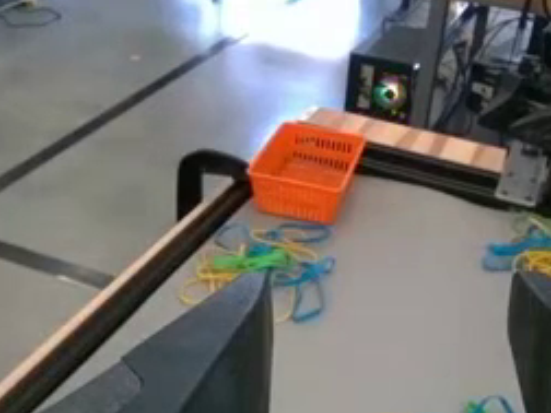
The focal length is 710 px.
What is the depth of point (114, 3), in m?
4.06
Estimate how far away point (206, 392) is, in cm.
7.1
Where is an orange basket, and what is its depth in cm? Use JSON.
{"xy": [307, 158], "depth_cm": 92.3}
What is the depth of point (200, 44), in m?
3.59
